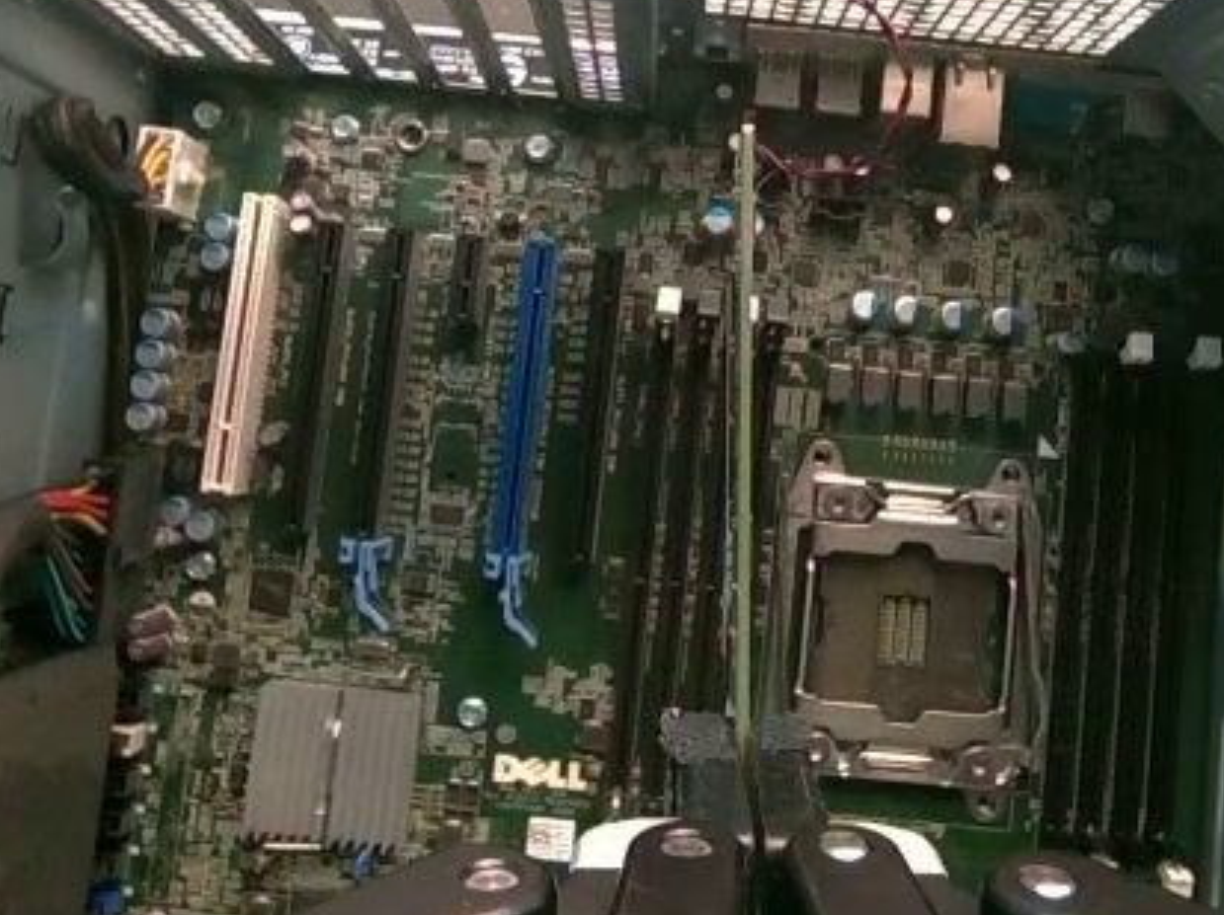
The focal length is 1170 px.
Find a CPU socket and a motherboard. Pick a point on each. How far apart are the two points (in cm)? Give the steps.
CPU socket: pixel (908, 581), depth ~ 33.8 cm
Motherboard: pixel (434, 383), depth ~ 34.5 cm
Offset in the image plane ~ 15.0 cm
Depth offset = 34.5 - 33.8 = 0.7 cm
Distance = sqrt(offset in the image plane**2 + depth offset**2) = sqrt(15.0**2 + 0.7**2) = 15.0 cm
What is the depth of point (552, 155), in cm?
35.3
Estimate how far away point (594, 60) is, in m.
0.30
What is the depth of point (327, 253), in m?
0.34
